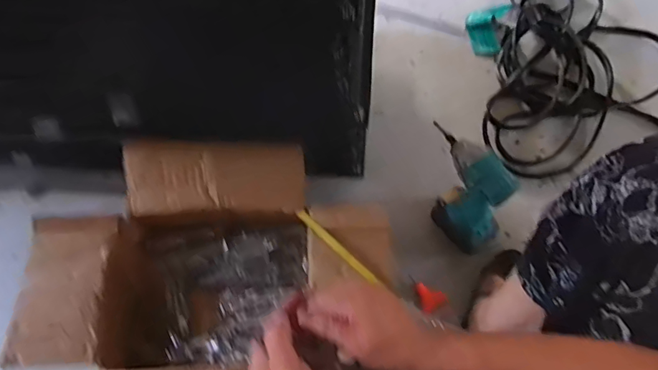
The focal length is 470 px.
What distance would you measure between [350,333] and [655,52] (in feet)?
3.742

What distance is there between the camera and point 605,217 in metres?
0.517

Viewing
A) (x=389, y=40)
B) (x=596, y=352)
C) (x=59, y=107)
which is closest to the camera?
(x=596, y=352)

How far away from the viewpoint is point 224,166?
87.5cm

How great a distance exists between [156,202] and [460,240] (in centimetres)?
59.6

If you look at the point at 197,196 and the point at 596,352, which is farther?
the point at 197,196

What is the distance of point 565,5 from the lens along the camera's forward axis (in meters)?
1.215

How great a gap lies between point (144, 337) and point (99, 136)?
1.242ft

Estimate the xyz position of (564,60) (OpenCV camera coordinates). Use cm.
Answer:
(56.7, -29.9, 112.3)

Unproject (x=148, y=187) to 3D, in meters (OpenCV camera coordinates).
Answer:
(-0.342, 0.004, 0.883)

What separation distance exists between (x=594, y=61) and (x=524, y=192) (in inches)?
15.55

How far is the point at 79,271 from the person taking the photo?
0.821 m

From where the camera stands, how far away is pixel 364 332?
41.8cm

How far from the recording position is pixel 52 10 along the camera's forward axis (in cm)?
62.7

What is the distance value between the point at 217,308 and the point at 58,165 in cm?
50.7

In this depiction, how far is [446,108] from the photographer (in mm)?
1125

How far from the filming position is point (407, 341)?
41.7cm

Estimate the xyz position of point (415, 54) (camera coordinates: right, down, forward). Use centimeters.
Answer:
(22.5, -34.1, 121.8)

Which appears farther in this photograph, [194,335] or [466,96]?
[466,96]

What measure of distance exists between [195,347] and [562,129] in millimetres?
911

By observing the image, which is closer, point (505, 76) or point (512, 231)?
point (512, 231)

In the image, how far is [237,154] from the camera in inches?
34.18

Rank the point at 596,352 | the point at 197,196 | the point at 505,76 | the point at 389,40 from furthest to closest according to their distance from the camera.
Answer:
the point at 389,40, the point at 505,76, the point at 197,196, the point at 596,352
